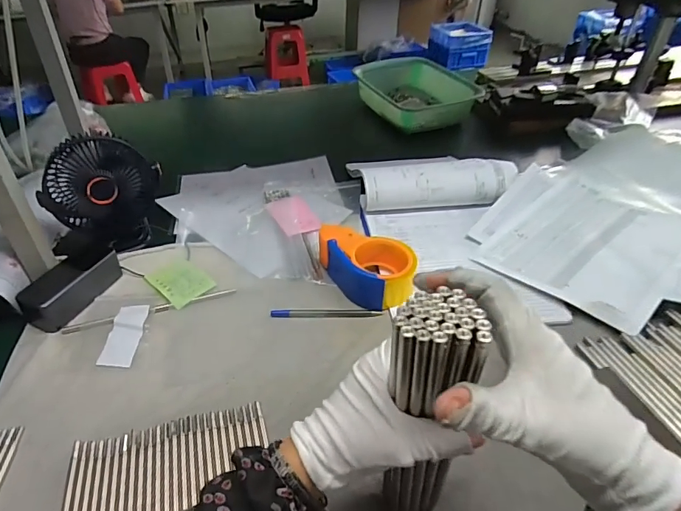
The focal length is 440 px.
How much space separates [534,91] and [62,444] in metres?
1.102

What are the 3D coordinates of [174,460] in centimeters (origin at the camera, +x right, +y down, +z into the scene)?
(-16.2, 19.8, 41.5)

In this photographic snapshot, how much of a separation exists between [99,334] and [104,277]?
0.317 ft

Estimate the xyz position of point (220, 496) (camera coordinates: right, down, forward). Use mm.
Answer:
(-74, 146, 265)

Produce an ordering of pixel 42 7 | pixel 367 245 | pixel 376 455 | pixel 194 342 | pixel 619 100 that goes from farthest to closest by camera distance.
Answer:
1. pixel 619 100
2. pixel 42 7
3. pixel 367 245
4. pixel 194 342
5. pixel 376 455

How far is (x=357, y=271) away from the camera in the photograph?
0.570 m

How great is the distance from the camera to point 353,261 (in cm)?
57.8

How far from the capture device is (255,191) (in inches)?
32.18

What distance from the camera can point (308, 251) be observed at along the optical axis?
66.7cm

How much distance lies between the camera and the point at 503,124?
108.4 cm

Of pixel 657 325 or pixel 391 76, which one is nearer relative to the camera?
pixel 657 325

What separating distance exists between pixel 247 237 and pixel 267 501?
1.552 feet

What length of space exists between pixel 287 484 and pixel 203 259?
44.8 cm

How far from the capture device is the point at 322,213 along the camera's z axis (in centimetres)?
72.6

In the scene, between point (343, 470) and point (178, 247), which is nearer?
point (343, 470)

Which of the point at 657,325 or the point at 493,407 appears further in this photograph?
the point at 657,325

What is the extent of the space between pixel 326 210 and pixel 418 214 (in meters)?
0.151

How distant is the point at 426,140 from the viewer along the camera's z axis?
110.4cm

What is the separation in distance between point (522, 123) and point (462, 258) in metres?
0.566

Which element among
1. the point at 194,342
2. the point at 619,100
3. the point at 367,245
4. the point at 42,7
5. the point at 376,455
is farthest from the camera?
the point at 619,100

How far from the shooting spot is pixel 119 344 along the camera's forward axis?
0.515m

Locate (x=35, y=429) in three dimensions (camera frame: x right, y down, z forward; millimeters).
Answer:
(-320, 182, 430)

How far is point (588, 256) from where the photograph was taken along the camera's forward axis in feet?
2.113
